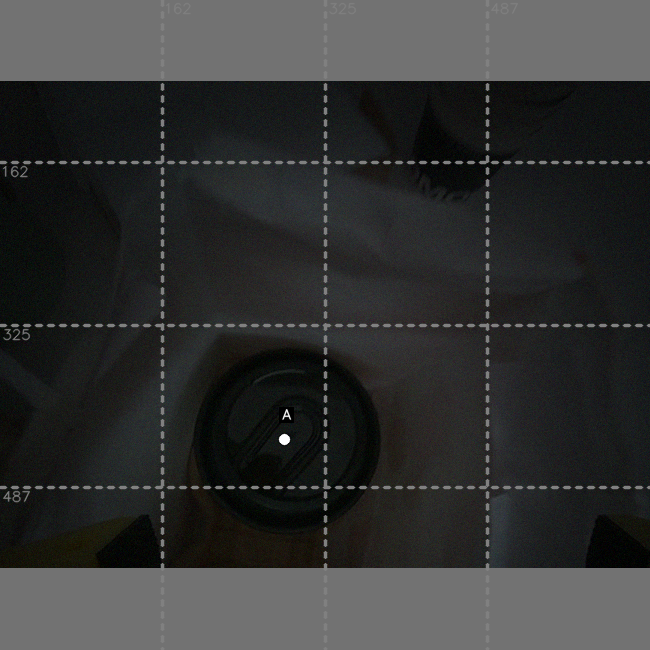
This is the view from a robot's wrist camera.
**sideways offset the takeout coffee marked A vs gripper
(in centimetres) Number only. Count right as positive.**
-3.8

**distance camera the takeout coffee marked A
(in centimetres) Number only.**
23.0

